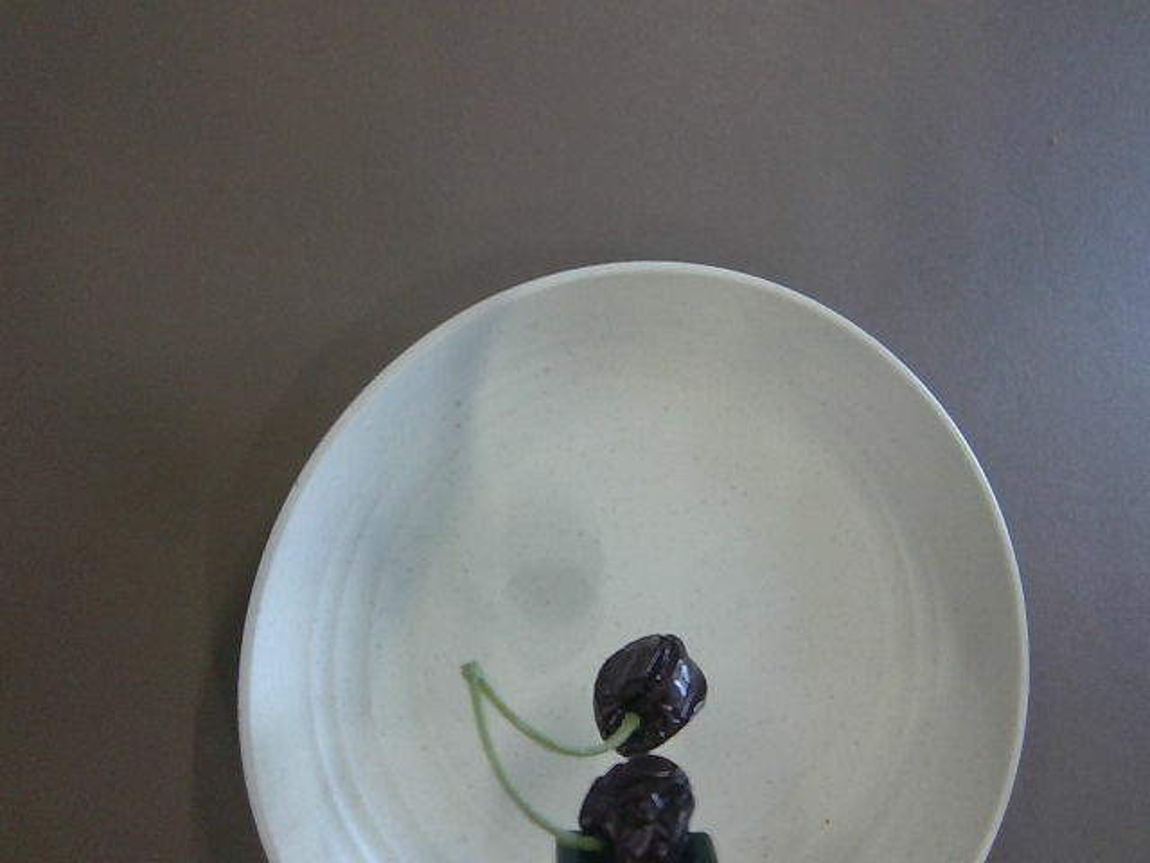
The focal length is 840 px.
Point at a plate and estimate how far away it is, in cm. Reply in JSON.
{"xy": [624, 450], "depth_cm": 23.3}
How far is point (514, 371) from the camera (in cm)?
22.2
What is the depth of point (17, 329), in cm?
20.3
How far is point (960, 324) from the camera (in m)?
0.261
